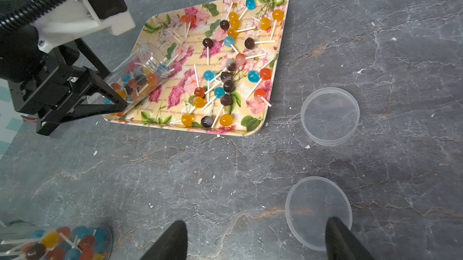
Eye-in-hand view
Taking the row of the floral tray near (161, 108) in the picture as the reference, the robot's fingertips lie below it.
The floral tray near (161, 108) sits 26.5 cm from the gripper's fingertips.
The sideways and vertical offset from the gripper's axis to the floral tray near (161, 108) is 14.4 cm left and 3.3 cm down.
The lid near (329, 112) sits 14.6 cm from the gripper's fingertips.
